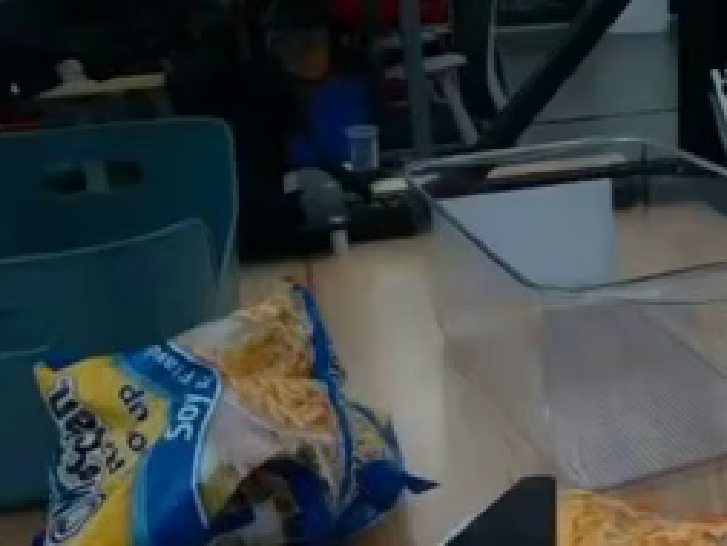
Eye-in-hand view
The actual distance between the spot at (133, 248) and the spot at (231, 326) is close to 6.7 cm.
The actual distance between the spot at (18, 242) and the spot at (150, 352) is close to 34.6 cm.
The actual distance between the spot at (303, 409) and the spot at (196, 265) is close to 13.0 cm.
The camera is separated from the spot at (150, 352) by 35.3 cm.
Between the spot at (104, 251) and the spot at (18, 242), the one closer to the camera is the spot at (104, 251).
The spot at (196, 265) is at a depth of 43.1 cm.
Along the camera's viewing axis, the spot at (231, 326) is 36.2 cm out.
